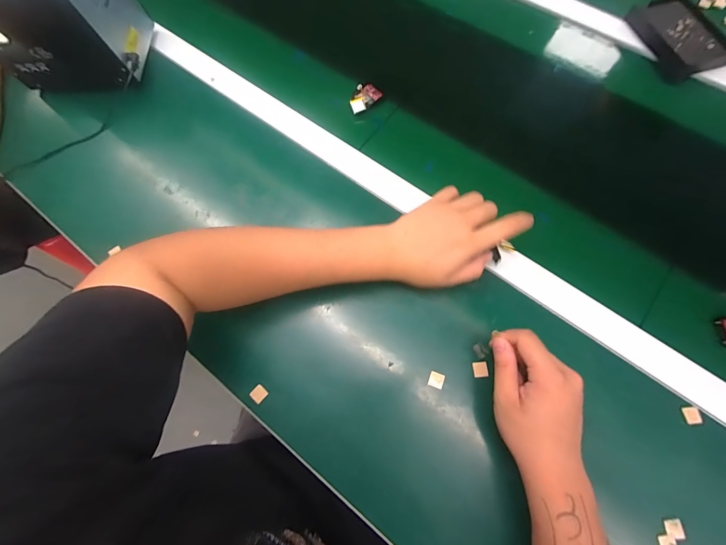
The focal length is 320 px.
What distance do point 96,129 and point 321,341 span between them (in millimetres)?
479

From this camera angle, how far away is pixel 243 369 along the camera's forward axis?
1.218 ft

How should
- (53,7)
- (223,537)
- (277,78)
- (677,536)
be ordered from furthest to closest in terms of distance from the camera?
(277,78) > (53,7) > (677,536) > (223,537)

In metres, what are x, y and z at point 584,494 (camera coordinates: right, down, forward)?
(0.187, 0.186, 0.271)

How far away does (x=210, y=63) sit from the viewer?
535 millimetres

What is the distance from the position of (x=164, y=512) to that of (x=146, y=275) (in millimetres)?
180

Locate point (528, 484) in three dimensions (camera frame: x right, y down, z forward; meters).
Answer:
(0.145, 0.184, 0.281)

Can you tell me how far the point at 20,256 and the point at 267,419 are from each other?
0.955 m

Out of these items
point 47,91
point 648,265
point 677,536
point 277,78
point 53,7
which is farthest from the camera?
point 277,78

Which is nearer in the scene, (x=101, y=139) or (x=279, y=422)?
(x=279, y=422)

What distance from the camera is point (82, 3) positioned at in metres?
0.395

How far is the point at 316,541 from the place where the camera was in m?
0.264

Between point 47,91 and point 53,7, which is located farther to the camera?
point 47,91

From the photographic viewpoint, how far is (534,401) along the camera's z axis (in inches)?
11.01

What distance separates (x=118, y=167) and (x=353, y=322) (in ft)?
1.400

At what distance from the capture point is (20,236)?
2.658ft

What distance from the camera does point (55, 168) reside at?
47.3 cm

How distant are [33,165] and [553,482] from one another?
744 mm

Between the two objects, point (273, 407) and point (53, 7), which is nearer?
point (273, 407)

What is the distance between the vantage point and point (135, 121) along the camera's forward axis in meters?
0.500

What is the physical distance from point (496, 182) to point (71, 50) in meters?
0.667

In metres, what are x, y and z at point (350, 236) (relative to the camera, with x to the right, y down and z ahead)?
(-0.013, -0.037, 0.334)

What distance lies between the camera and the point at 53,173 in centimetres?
47.1
